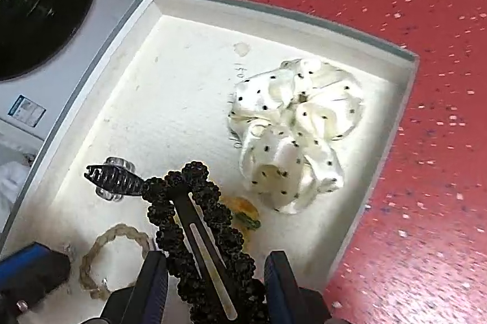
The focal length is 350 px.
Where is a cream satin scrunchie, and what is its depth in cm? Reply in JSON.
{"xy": [287, 115], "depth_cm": 17.7}
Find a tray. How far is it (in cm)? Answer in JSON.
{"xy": [153, 100], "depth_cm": 24.9}
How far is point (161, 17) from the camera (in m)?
0.271
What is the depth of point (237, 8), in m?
0.215
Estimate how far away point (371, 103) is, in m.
0.195
